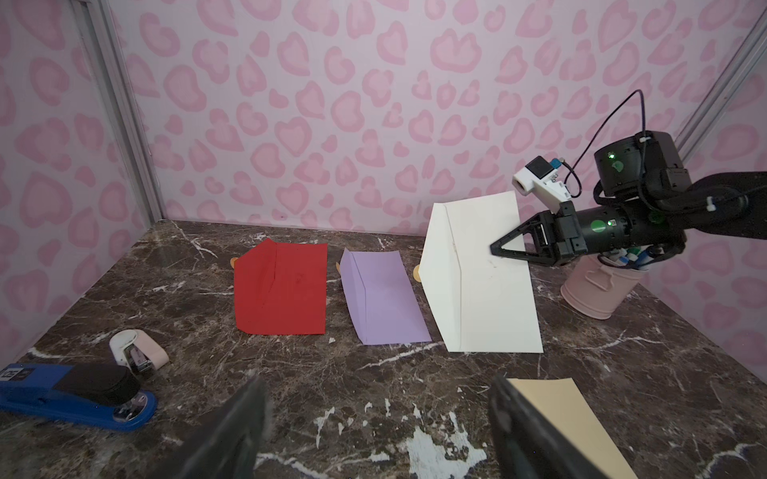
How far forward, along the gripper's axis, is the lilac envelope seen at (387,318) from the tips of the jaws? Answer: 277 millimetres.
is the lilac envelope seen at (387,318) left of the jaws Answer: No.
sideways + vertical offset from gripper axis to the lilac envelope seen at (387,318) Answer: 21 millimetres right, 221 millimetres down.
